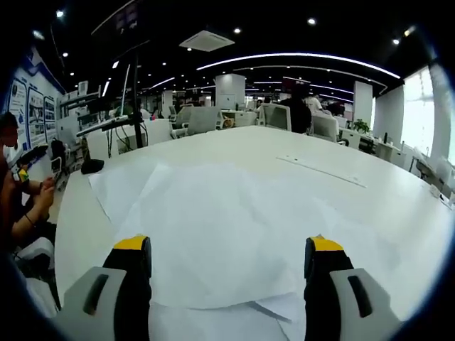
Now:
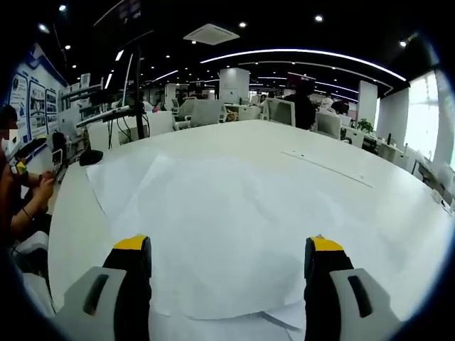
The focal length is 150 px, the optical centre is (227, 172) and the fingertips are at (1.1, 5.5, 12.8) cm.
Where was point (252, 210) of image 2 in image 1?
[246, 215]
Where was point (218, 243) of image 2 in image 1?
[214, 245]
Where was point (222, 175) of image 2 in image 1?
[217, 181]
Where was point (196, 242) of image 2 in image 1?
[192, 244]
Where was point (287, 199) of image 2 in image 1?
[280, 203]
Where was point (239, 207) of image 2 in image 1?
[235, 212]
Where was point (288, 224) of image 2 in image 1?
[281, 228]
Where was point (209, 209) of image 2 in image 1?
[205, 214]
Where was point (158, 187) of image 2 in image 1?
[157, 195]
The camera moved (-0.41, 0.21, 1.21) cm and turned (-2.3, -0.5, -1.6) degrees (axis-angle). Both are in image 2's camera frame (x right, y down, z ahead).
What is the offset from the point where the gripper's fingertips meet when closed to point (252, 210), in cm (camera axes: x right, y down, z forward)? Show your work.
Match in image 1: (246, 215)
Lens distortion: small
With the camera's turn undone = (246, 215) rotated by (2.3, 0.5, 1.6) degrees = (246, 209)
Parallax in x = 246 - 252 = -6 px, too small to triangulate
Estimated depth ~ 19.1 cm
Right of the camera ~ 3.2 cm
Down from the camera ~ 5.0 cm
From the fingertips = (right, down, depth) - fingertips = (3.2, 5.0, 19.1) - (1.1, 5.5, 12.8) = (2.1, -0.5, 6.3) cm
Would the fingertips close on that exact spot? no
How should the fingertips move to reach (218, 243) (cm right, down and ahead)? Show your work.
Match in image 1: (214, 245)
Lens distortion: small
With the camera's turn undone = (214, 245) rotated by (2.3, 0.5, 1.6) degrees = (214, 237)
Parallax in y = 237 - 243 = -6 px, too small to triangulate
Estimated depth ~ 14.3 cm
Right of the camera ~ -0.9 cm
Down from the camera ~ 7.4 cm
From the fingertips = (right, down, depth) - fingertips = (-0.9, 7.4, 14.3) - (1.1, 5.5, 12.8) = (-2.0, 1.9, 1.5) cm
Would the fingertips close on that exact spot? no
